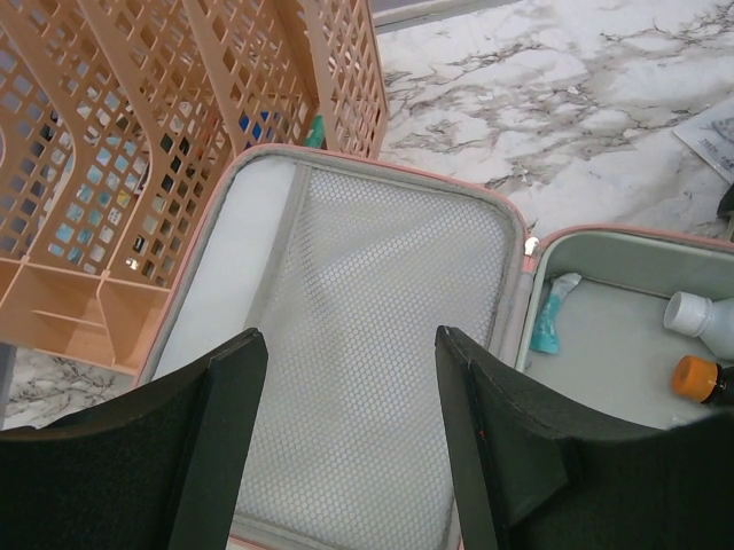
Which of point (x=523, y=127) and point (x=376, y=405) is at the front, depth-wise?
Point (x=376, y=405).

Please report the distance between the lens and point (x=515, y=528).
0.074 meters.

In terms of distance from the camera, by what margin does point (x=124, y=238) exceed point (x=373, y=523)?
0.102 meters.

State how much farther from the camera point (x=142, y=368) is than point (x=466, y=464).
0.187 meters.

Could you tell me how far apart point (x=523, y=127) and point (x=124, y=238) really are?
0.377 meters.

